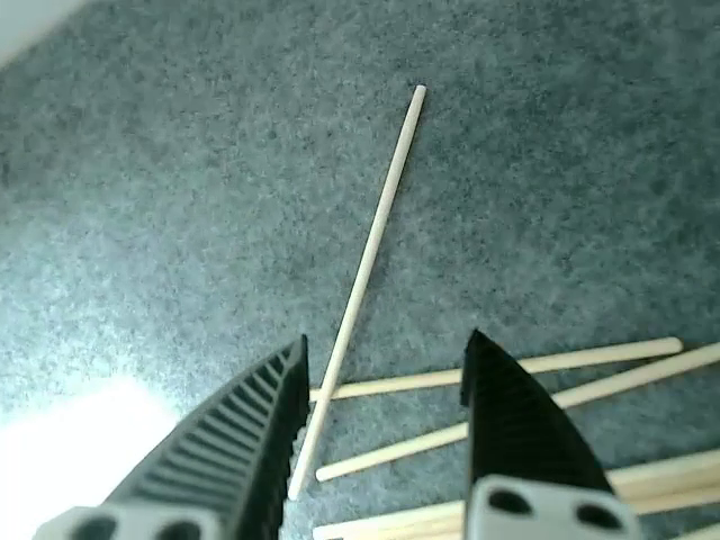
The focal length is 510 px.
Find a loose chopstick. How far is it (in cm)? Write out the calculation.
Pixel: (360, 281)
Edge pixels: (292, 499), (422, 86)
Span in pixels = sqrt((422 - 292)^2 + (499 - 86)^2) = 433 px
True span ≈ 20.1 cm
Depth = focal length * true span / span in pixels = 510 * 20.1 / 433 = 23.7 cm
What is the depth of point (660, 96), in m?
0.197
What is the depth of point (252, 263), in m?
0.254
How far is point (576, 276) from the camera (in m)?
0.205
